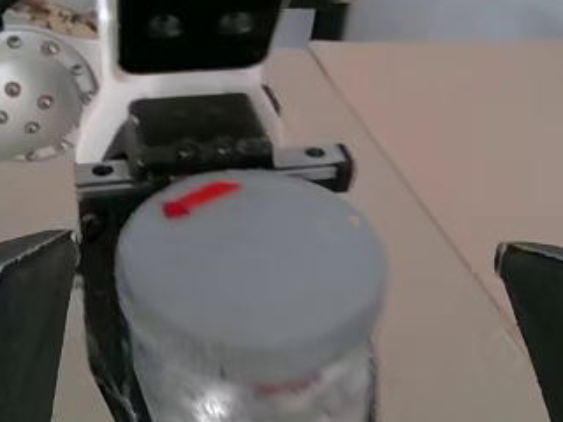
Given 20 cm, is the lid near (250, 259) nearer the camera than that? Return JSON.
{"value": true}

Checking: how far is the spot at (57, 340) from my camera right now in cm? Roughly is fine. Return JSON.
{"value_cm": 9}

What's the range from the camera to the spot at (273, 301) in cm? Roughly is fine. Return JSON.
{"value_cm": 11}

